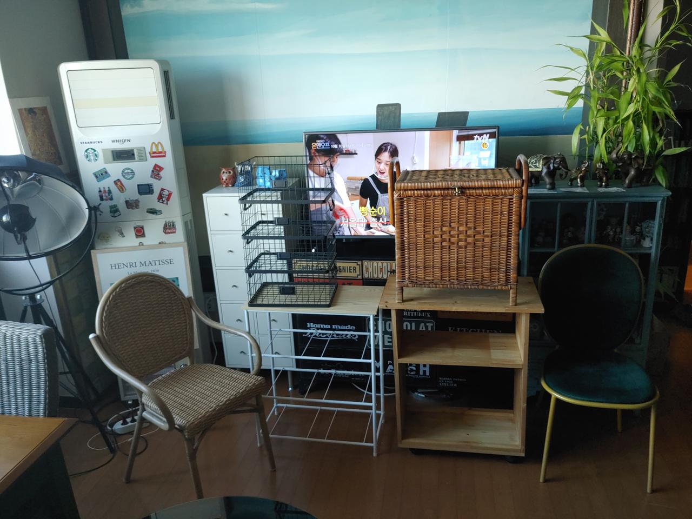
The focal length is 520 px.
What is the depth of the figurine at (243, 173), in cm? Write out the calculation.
Endpoints: (244, 161), (244, 187)
True span ~ 14.2 cm
Span in the image = 187 - 161 = 26 px
Depth = focal length * true span / span in the image = 520 * 14.2 / 26 = 284.0 cm
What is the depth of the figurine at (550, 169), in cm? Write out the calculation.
Endpoints: (528, 170), (569, 170)
True span ~ 19.5 cm
Span in the image = 569 - 528 = 41 px
Depth = focal length * true span / span in the image = 520 * 19.5 / 41 = 247.3 cm
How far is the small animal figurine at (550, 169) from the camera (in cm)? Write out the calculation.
Endpoints: (528, 170), (569, 170)
True span ~ 19.4 cm
Span in the image = 569 - 528 = 41 px
Depth = focal length * true span / span in the image = 520 * 19.4 / 41 = 246.0 cm
